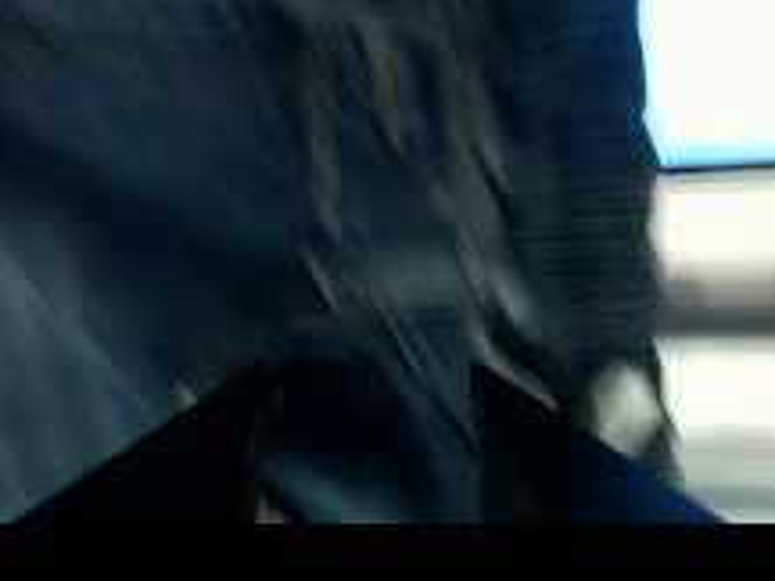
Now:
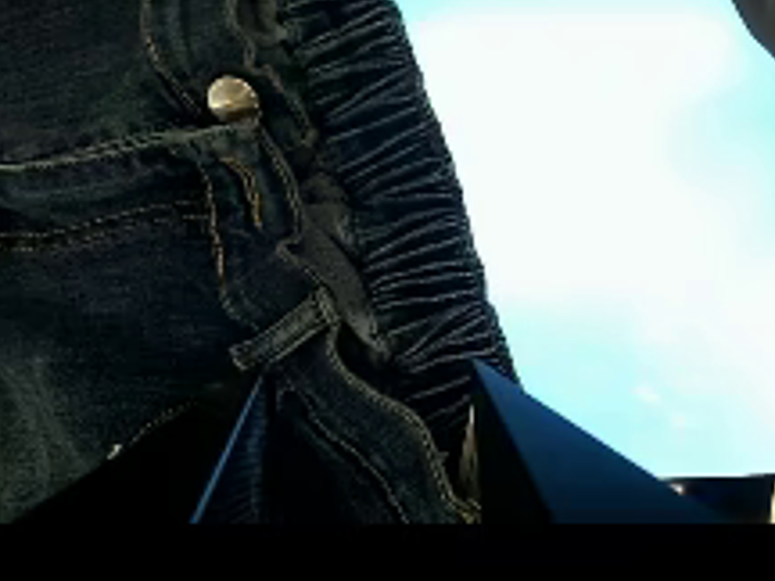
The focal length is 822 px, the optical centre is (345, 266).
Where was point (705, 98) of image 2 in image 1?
out of view
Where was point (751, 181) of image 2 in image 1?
out of view
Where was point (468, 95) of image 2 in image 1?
out of view
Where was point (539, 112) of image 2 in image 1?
out of view
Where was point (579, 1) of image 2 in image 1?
out of view
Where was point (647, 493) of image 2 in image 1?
on the gripper
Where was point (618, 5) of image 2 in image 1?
out of view
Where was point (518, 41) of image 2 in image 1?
out of view
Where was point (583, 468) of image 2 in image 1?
on the gripper
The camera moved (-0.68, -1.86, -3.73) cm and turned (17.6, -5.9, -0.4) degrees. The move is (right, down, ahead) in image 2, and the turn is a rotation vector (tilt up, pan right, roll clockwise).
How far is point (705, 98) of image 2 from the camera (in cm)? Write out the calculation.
Same point in image 1: out of view, so can't triangulate
Depth by eye ≈ 27.2 cm
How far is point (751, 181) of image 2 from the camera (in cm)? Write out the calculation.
Same point in image 1: out of view, so can't triangulate
Depth by eye ≈ 27.0 cm
